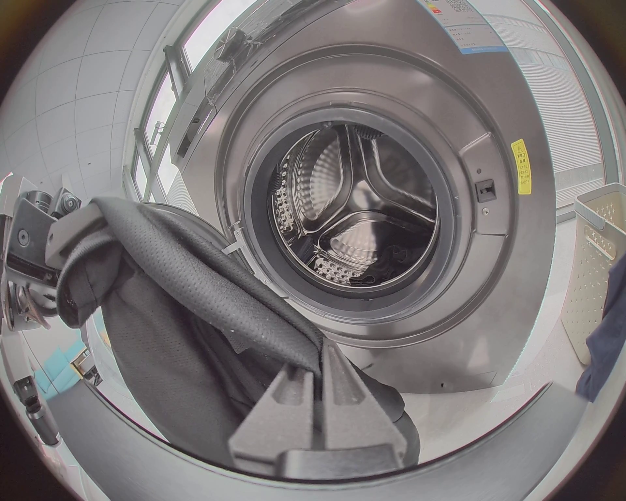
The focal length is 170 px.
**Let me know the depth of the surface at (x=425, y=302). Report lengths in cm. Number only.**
20.4

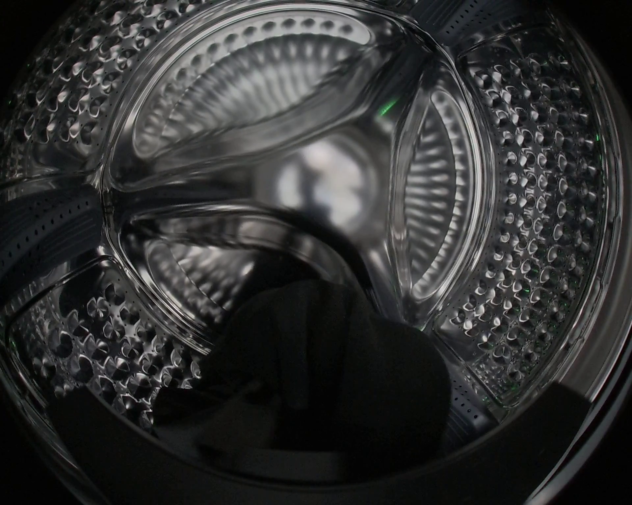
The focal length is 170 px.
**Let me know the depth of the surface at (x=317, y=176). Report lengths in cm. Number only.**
13.7

